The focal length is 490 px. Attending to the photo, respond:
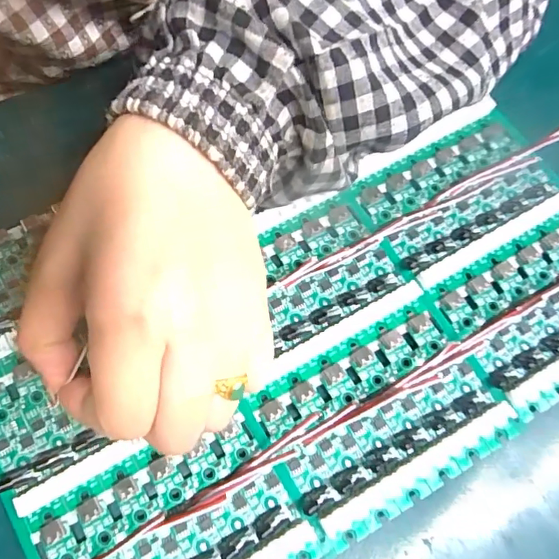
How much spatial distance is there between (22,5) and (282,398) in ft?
0.701

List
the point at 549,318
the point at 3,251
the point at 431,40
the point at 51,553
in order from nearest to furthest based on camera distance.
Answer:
the point at 51,553 < the point at 3,251 < the point at 431,40 < the point at 549,318

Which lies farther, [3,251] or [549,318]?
[549,318]

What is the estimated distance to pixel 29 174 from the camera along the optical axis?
8.77 inches

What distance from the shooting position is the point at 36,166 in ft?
0.738

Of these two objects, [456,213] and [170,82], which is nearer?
[170,82]

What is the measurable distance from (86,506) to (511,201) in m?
0.247

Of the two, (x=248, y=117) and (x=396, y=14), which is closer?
(x=248, y=117)

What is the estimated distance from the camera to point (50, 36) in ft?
0.736

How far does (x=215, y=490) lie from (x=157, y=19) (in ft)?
0.609

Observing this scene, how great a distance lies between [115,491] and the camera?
181mm

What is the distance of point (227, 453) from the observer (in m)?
0.199

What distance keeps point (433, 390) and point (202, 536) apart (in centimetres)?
11.8

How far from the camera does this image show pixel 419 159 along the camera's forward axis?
0.278 m

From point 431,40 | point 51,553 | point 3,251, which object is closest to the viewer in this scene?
point 51,553

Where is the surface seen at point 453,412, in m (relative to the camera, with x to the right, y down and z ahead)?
(0.070, 0.059, 0.227)

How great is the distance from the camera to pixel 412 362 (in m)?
0.234

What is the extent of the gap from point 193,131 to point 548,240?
193 mm

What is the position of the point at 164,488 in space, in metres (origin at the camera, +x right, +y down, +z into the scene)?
(-0.048, 0.085, 0.187)

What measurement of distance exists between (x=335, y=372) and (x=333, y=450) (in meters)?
0.033

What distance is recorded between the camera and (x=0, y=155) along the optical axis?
0.224 meters

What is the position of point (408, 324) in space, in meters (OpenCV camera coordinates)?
(0.055, 0.022, 0.241)

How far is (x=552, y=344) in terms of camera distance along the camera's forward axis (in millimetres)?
252
